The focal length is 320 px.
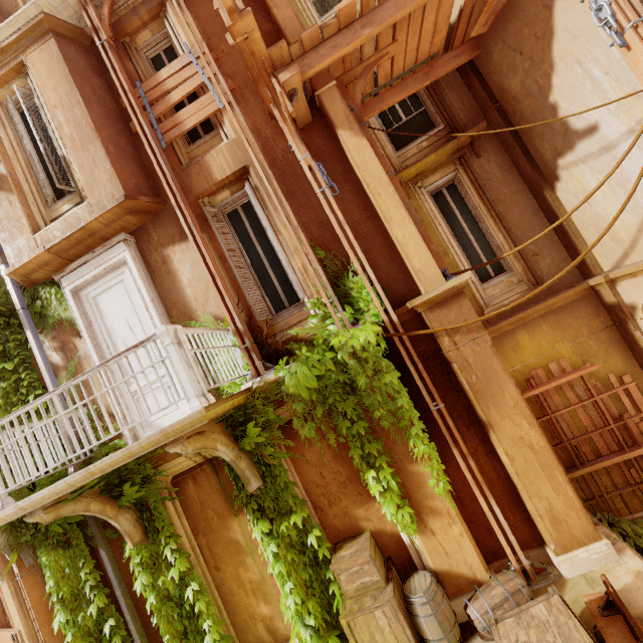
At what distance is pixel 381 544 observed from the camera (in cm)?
527

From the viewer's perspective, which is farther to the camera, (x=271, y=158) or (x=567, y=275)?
(x=567, y=275)

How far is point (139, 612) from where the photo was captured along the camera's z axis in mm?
5918

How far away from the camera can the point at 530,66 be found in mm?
5578

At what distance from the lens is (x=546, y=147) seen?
19.6 feet

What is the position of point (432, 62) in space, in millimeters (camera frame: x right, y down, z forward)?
(2203, -5133, 6379)

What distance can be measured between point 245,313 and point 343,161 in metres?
3.19

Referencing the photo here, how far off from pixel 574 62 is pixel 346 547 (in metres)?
8.38

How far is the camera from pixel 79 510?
483cm

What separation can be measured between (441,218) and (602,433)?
5202 mm

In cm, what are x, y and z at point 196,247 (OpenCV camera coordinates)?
(-220, -130, 565)

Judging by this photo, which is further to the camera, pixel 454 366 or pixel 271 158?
pixel 271 158

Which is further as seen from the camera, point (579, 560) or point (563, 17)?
point (563, 17)

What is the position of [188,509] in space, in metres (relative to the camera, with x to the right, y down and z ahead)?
(-2.41, 3.41, 5.82)

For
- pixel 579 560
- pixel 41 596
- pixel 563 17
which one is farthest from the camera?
pixel 41 596

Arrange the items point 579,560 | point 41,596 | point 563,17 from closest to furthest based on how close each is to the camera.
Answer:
point 579,560, point 563,17, point 41,596

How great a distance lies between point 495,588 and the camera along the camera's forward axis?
4.30 m

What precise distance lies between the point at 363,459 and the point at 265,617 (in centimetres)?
344

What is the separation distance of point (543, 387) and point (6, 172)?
35.8 ft

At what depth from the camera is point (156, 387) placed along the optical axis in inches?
233

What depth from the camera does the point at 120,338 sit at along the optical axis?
6.09m

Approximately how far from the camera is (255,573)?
18.3ft

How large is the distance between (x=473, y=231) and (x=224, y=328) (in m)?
5.72
